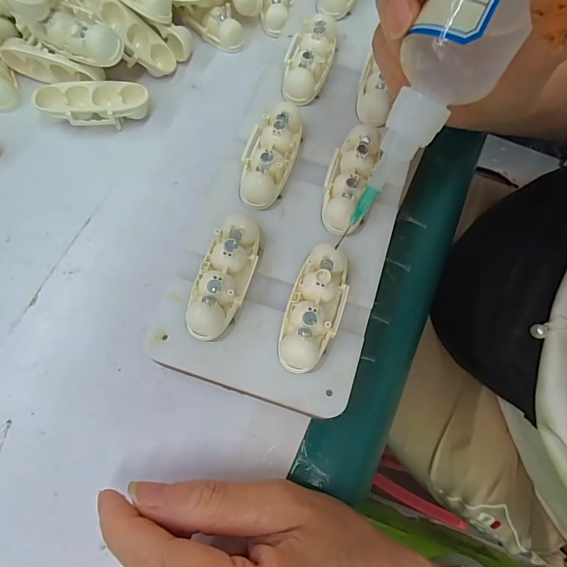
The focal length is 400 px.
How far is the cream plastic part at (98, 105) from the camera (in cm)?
24.4
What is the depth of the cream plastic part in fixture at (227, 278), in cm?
19.3
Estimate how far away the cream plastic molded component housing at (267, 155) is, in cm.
21.7
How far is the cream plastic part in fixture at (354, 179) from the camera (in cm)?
21.3
